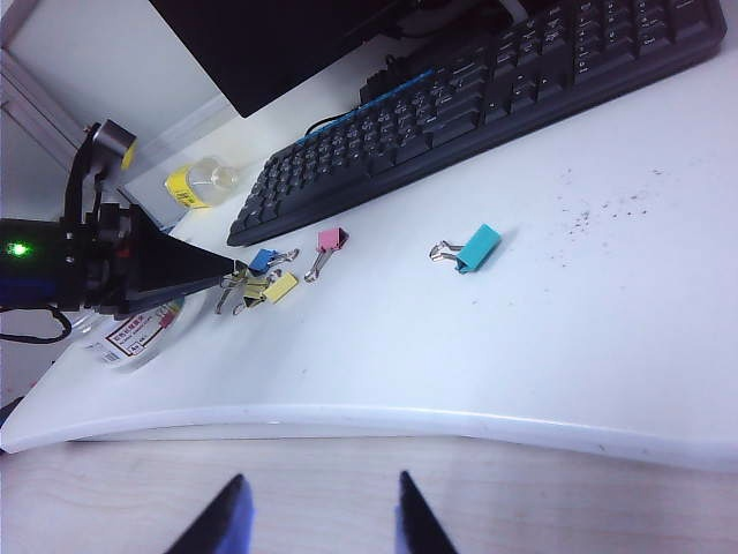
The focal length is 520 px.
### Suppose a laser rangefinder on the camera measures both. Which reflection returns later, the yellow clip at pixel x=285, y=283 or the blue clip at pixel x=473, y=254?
the yellow clip

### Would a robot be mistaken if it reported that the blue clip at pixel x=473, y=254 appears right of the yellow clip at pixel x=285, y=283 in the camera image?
no

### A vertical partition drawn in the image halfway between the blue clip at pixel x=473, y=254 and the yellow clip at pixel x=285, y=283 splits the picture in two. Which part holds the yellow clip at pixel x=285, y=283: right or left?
left

